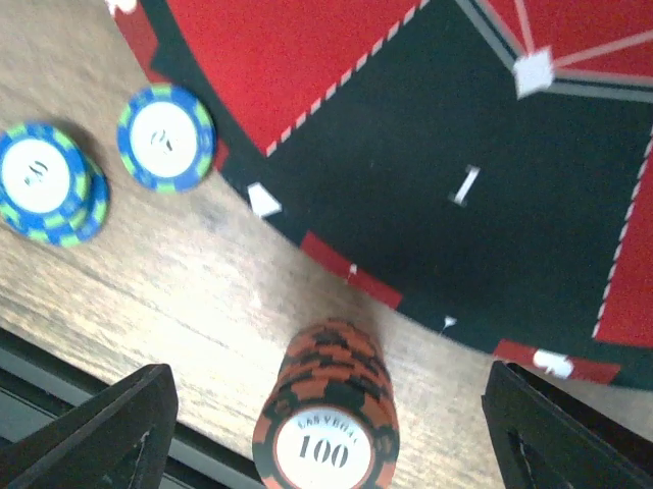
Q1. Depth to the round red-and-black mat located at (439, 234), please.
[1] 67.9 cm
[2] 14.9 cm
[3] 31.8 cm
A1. [2] 14.9 cm

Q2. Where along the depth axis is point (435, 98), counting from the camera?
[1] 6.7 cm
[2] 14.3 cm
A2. [2] 14.3 cm

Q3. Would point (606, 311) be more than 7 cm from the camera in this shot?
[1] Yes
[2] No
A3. [1] Yes

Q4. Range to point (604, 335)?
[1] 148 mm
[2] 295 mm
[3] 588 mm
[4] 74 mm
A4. [1] 148 mm

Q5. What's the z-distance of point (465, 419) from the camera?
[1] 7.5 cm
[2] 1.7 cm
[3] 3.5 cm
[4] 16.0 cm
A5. [4] 16.0 cm

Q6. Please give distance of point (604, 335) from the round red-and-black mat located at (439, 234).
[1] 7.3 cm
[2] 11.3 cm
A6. [1] 7.3 cm

